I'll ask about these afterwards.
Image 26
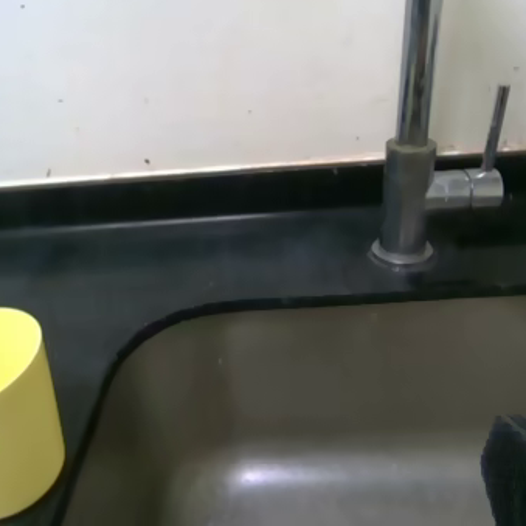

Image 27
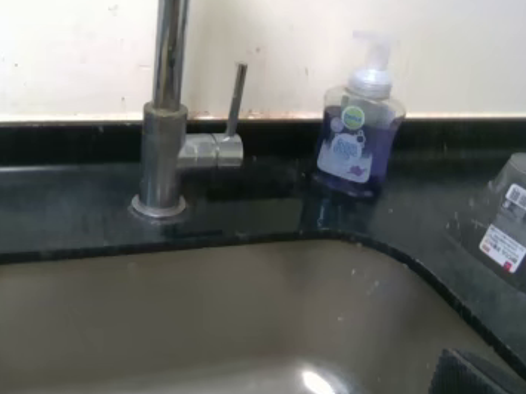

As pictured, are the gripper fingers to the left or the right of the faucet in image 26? left
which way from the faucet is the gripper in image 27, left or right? right
